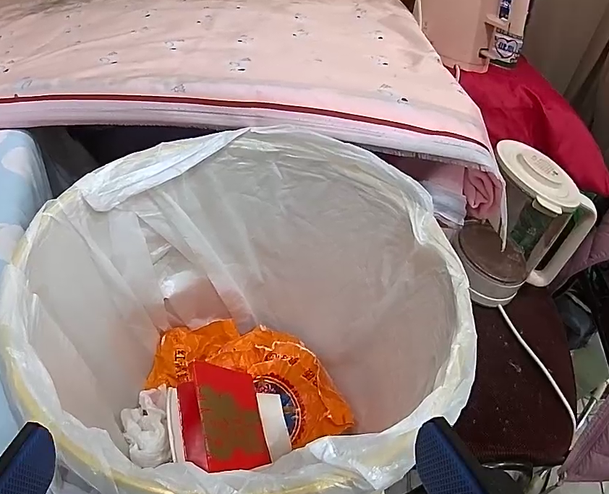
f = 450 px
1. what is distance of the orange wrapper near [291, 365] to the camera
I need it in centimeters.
Roughly 36 cm.
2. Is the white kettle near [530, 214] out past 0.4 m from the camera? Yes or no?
Yes.
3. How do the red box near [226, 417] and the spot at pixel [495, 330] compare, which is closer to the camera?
The red box near [226, 417].
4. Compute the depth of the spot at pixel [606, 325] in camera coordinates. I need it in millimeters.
Roughly 606 mm.
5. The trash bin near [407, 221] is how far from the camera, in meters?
Roughly 0.27 m.
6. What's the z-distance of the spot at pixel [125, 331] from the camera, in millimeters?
Roughly 317 mm.
